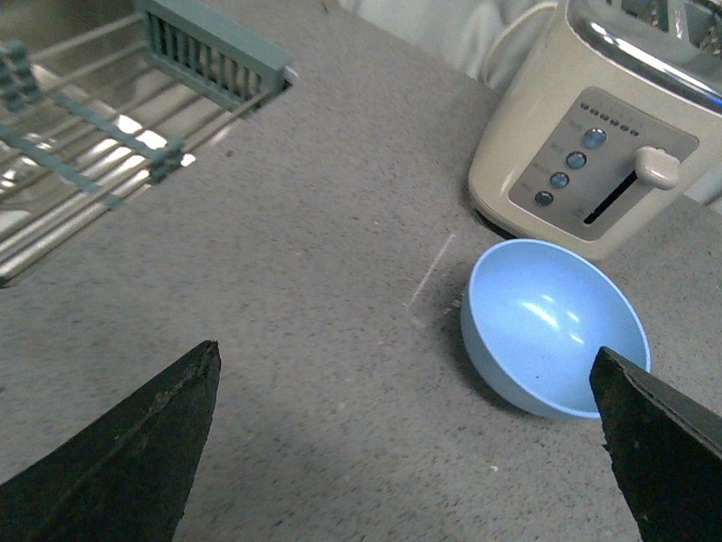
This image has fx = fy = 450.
the blue bowl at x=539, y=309 from gripper fingertips (inches)	11.5
